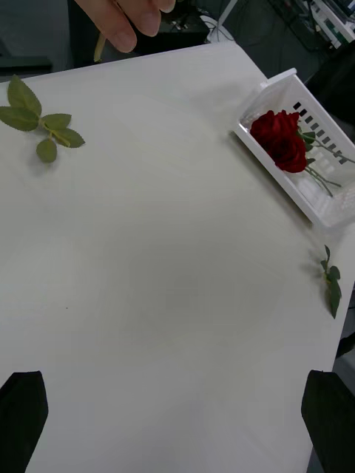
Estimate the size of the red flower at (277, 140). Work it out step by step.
Actual size ~ 14.3 cm
Edges: (272, 111), (283, 170)
Size in the image = sqrt((283 - 272)**2 + (170 - 111)**2) = 60 px
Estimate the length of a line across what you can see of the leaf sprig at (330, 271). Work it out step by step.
Actual size ~ 14.6 cm
Edges: (325, 245), (338, 307)
Size in the image = sqrt((338 - 325)**2 + (307 - 245)**2) = 63 px
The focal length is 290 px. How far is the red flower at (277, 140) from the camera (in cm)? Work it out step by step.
Depth = focal length * actual size / size in the image = 290 * 14.3 / 60 = 69.1 cm
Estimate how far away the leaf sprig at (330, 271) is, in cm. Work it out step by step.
Depth = focal length * actual size / size in the image = 290 * 14.6 / 63 = 67.2 cm
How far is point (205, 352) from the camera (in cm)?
41.5
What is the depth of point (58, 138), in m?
0.427
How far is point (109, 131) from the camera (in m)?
0.495
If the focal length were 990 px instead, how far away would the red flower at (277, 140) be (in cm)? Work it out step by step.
Depth = focal length * actual size / size in the image = 990 * 14.3 / 60 = 235.9 cm
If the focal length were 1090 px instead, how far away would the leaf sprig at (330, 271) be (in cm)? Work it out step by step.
Depth = focal length * actual size / size in the image = 1090 * 14.6 / 63 = 252.6 cm
